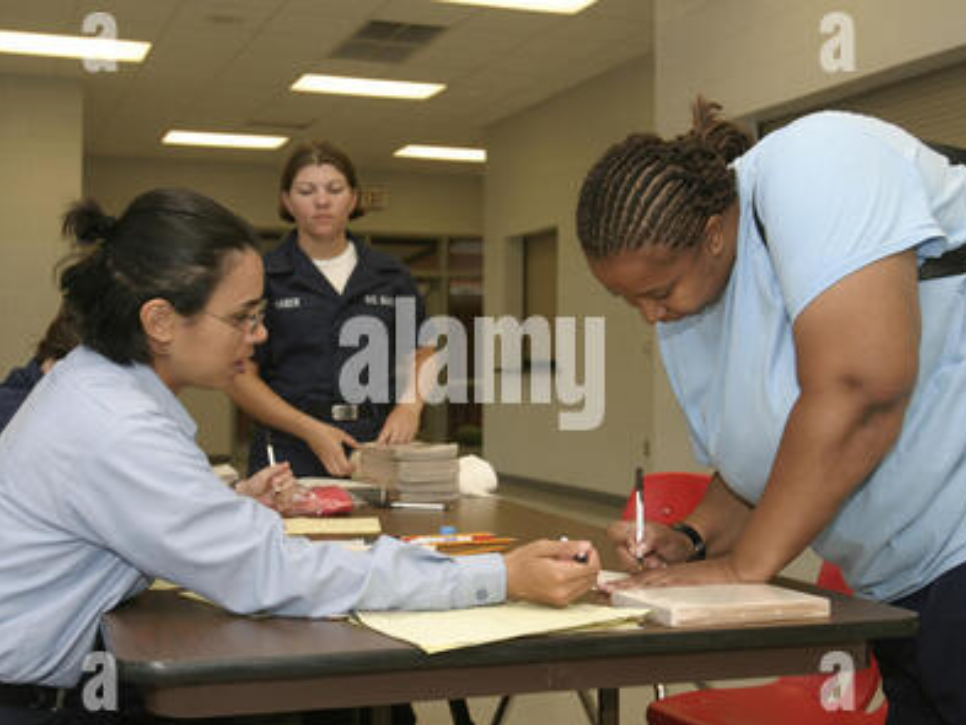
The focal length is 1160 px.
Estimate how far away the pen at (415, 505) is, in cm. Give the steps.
Edges: (389, 505), (447, 507)
True size across the line of sight ≈ 12.4 cm
Size in pixels = √((447 - 389)² + (507 - 505)²) = 58 px
Distance from the camera = focal length × true size / size in pixels = 1160 × 12.4 / 58 = 248.0 cm
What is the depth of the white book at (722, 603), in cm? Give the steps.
Edges: (617, 605), (826, 597)
True size across the line of sight ≈ 24.1 cm
Size in pixels = √((826 - 617)² + (605 - 597)²) = 209 px
Distance from the camera = focal length × true size / size in pixels = 1160 × 24.1 / 209 = 133.8 cm
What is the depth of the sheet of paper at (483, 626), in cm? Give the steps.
Edges: (368, 628), (646, 609)
True size across the line of sight ≈ 31.3 cm
Size in pixels = √((646 - 368)² + (628 - 609)²) = 279 px
Distance from the camera = focal length × true size / size in pixels = 1160 × 31.3 / 279 = 130.1 cm
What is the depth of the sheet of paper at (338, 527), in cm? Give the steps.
Edges: (285, 527), (381, 526)
True size across the line of sight ≈ 17.5 cm
Size in pixels = √((381 - 285)² + (527 - 526)²) = 96 px
Distance from the camera = focal length × true size / size in pixels = 1160 × 17.5 / 96 = 211.5 cm
